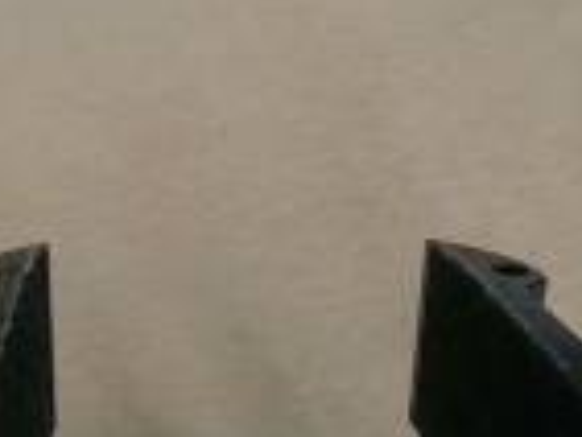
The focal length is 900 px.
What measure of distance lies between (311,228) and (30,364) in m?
0.09

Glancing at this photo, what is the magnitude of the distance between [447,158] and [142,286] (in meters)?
0.07

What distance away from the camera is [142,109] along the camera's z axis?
0.618ft

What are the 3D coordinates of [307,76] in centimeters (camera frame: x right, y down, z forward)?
(0.3, -3.0, 19.9)

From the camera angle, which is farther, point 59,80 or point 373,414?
point 59,80

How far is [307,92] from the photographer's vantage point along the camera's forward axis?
196 millimetres

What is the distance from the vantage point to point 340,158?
7.32 inches

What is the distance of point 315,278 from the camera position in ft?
0.55

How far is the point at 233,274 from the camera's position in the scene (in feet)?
0.55

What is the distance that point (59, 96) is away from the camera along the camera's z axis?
0.19 metres

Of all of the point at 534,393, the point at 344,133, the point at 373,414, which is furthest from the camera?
the point at 344,133

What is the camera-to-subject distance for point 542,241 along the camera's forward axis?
17.8 cm

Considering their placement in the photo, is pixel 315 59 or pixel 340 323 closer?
pixel 340 323

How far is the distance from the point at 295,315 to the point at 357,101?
0.06 m

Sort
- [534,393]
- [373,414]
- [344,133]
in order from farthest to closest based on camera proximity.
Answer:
[344,133] → [373,414] → [534,393]

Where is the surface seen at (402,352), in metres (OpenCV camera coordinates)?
(0.019, 0.024, 0.163)

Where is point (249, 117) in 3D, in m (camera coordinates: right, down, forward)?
(-0.009, -0.021, 0.190)

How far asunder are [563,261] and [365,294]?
0.04 meters

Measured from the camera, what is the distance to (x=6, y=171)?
175 millimetres

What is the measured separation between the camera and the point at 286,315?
0.536ft

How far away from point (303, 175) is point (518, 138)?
0.04 meters

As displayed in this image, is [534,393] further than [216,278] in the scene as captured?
No

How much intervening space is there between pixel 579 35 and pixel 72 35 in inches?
4.39
